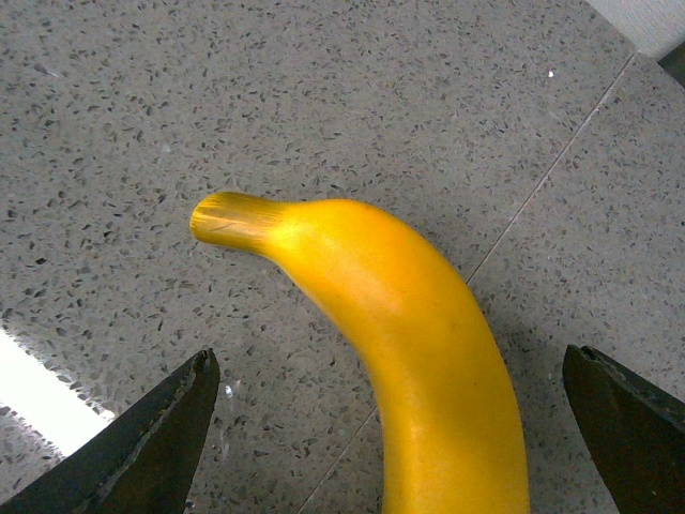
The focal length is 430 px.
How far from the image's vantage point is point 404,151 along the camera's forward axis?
165 millimetres

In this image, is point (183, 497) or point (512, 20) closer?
point (183, 497)

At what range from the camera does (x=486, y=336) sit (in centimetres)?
11.8

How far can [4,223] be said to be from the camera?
13.1 cm

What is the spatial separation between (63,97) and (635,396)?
0.182m

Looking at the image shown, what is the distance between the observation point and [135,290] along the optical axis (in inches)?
5.26

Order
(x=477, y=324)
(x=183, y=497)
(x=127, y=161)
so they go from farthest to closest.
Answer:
(x=127, y=161), (x=477, y=324), (x=183, y=497)

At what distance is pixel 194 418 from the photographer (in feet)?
0.284

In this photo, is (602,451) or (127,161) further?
(127,161)

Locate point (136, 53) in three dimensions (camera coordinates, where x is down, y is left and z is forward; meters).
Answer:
(-0.076, 0.075, 0.153)

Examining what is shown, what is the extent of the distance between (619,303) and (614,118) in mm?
87

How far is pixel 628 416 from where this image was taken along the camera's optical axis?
0.080 meters

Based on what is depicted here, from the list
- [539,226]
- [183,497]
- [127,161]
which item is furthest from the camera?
[539,226]

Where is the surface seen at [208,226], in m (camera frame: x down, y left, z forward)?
(-0.011, 0.042, 0.131)

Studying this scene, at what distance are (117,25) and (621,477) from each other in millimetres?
201

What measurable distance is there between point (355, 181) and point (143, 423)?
109 mm

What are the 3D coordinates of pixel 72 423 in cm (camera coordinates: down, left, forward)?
(4.7, 7.8, 12.2)

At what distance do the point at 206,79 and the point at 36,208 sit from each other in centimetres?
7.2

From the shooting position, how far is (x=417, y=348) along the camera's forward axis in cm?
11.1

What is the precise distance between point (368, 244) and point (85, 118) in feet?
0.351

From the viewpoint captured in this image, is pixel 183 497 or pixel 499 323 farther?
pixel 499 323

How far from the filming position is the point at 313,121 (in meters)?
0.160

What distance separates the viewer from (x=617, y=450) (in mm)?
84
